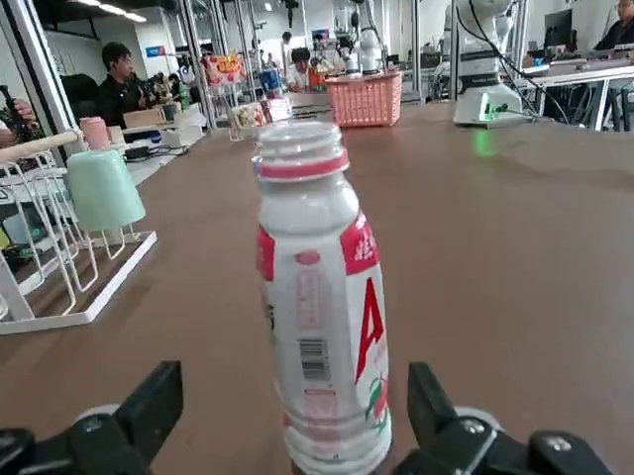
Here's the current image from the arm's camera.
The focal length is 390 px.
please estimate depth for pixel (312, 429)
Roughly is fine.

approx. 0.20m

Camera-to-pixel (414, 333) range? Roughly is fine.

approx. 0.34m

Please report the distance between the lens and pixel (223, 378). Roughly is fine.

approx. 0.31m

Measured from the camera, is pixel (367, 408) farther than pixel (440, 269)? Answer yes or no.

no

